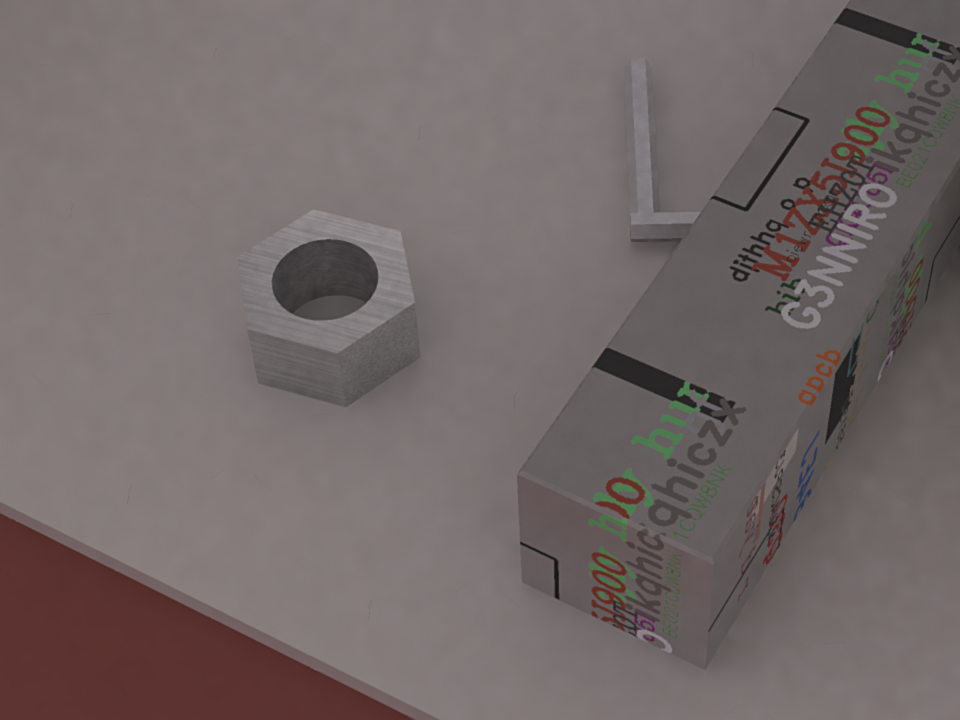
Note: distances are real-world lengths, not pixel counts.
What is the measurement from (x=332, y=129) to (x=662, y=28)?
9.3 cm

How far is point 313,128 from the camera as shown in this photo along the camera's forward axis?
546mm

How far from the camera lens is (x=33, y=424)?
49.0 cm

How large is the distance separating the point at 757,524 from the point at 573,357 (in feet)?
0.27

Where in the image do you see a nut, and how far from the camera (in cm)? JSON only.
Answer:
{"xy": [324, 271], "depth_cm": 50.4}

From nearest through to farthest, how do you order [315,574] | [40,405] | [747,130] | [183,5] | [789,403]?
[789,403] → [315,574] → [40,405] → [747,130] → [183,5]

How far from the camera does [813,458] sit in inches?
17.94

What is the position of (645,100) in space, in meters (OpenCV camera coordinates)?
(0.042, -0.066, 0.539)

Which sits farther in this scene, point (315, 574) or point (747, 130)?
point (747, 130)

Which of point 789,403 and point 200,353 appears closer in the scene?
point 789,403

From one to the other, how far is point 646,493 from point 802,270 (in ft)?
0.22

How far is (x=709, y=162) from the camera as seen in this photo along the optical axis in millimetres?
533

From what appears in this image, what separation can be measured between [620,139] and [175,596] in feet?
0.55

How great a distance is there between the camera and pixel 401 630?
45.2cm

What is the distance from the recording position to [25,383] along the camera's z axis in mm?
498

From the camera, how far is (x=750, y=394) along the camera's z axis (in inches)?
17.11

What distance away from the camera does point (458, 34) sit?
22.28 inches

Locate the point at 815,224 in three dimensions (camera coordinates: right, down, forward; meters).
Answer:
(0.073, -0.030, 0.463)
